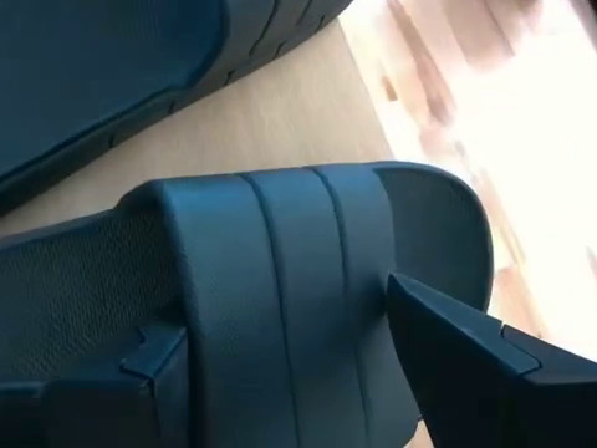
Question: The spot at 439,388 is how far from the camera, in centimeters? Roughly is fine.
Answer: 8

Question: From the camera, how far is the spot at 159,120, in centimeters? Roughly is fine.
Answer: 15

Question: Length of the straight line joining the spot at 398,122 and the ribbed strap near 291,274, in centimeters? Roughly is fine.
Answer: 29

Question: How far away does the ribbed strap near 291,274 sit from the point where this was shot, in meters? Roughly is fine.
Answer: 0.10

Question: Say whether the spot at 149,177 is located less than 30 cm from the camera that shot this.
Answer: Yes

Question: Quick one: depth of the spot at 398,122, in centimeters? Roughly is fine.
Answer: 36

